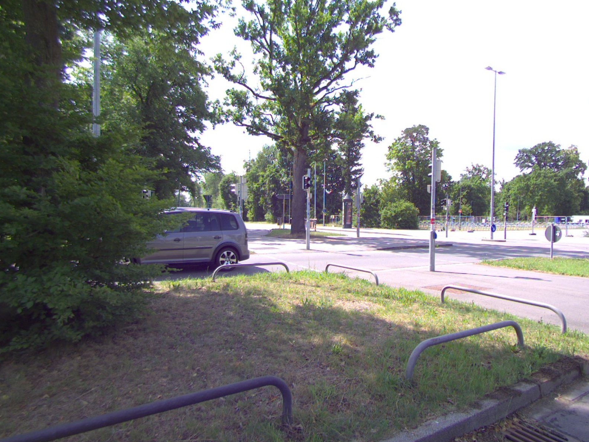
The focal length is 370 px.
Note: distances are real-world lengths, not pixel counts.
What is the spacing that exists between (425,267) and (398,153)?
7261 centimetres

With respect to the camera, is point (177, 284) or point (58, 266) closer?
point (58, 266)

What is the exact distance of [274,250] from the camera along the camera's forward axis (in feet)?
48.0

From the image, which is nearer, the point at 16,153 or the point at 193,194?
the point at 16,153

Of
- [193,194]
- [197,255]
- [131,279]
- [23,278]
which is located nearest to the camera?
[23,278]

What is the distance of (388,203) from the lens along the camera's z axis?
55949 mm

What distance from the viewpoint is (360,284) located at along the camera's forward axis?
24.6 ft

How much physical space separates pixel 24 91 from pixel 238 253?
6.97m

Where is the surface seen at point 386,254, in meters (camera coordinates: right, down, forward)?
(3.59, 1.26, 14.22)

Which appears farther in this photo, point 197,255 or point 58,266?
point 197,255

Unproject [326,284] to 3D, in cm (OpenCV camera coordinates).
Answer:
(65, 124, 752)

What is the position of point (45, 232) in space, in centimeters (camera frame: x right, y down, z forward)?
(-245, 11, 367)

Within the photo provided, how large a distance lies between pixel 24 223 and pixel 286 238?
17168mm

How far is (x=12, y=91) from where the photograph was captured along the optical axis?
3.49 metres

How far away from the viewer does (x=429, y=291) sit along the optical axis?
7.00 m

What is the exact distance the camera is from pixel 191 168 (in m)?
34.1

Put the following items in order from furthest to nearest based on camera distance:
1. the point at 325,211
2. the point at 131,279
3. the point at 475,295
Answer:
the point at 325,211 > the point at 475,295 > the point at 131,279

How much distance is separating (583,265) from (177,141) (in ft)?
103

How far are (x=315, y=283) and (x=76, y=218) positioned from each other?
472 centimetres

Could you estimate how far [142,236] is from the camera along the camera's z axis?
14.5 ft

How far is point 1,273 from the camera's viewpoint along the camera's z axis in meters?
3.59

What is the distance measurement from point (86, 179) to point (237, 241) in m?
6.07

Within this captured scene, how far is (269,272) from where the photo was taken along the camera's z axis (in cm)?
855
